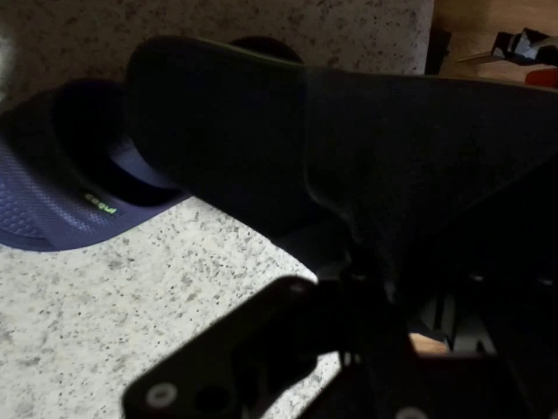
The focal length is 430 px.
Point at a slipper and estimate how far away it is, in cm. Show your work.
Position in the image: (44, 179)
Opposite edges: (26, 102), (83, 247)
Apparent size = √((83 − 26)² + (247 − 102)²) = 156 px
Physical size ≈ 10.6 cm
Depth = focal length × physical size ÷ apparent size = 430 × 10.6 ÷ 156 = 29.2 cm
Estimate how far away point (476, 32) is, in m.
1.07
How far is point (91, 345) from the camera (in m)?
0.37
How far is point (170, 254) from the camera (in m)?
0.36
